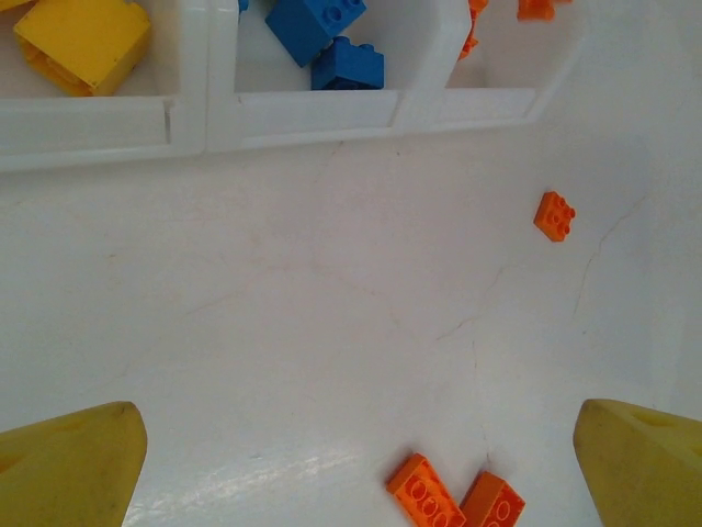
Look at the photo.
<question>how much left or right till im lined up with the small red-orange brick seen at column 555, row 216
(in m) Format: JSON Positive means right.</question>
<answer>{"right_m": 0.166}</answer>
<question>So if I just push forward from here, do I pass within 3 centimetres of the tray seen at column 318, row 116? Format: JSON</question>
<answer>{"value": false}</answer>
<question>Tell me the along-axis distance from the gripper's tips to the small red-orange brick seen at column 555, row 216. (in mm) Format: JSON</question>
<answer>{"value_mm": 271}</answer>
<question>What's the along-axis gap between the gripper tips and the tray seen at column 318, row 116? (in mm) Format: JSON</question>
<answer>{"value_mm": 158}</answer>
